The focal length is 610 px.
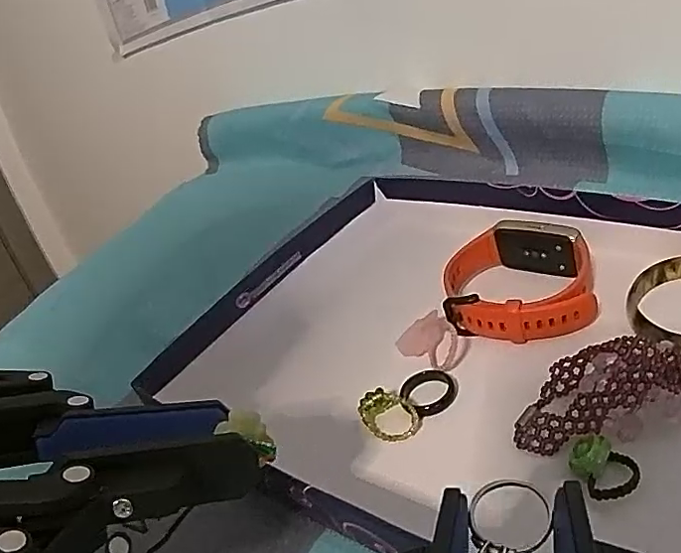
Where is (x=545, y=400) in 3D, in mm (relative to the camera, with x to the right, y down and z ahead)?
(73, 45, 207)

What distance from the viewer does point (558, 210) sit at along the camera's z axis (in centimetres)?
28.0

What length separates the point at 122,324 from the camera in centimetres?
39.1

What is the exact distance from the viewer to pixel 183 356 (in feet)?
0.920

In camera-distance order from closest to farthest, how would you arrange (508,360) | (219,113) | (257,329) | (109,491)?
(109,491)
(508,360)
(257,329)
(219,113)

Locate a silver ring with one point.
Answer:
(506, 521)

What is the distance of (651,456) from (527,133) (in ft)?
0.841

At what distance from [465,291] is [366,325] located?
0.161 feet

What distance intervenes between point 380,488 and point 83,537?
0.374 feet

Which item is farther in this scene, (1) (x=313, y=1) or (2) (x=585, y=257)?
(1) (x=313, y=1)

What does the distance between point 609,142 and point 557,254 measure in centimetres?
12.3

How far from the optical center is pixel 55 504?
11.7 cm

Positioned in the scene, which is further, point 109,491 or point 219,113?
point 219,113

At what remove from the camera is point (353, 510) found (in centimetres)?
16.6

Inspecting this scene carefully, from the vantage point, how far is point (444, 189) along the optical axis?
12.83 inches

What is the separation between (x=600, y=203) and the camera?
0.864 ft

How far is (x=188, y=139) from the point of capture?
72.3 centimetres

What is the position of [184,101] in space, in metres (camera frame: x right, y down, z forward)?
(-0.191, -0.204, 0.682)
